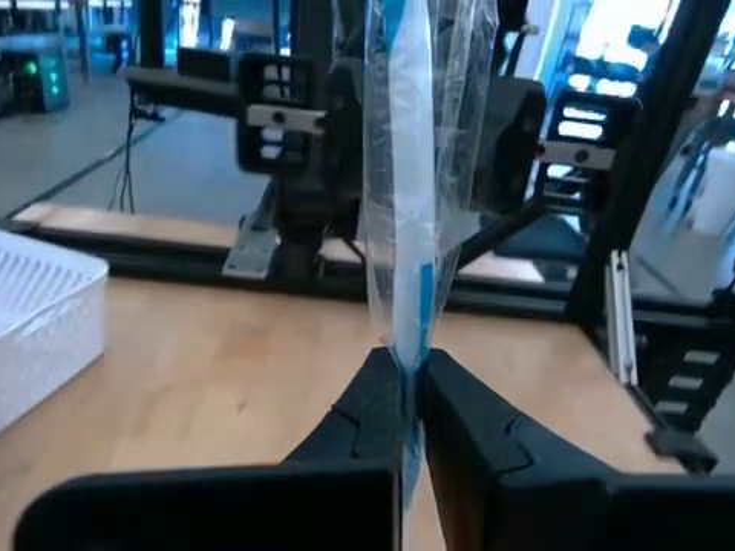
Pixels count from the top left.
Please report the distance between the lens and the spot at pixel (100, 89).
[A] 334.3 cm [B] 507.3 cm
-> [B] 507.3 cm
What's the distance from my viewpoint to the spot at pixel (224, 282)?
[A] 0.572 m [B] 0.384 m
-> [A] 0.572 m
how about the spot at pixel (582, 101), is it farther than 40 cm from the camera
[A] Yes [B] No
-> [B] No
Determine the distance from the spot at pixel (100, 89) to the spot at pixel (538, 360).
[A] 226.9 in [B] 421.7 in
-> [A] 226.9 in
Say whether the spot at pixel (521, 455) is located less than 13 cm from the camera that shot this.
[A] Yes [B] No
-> [A] Yes
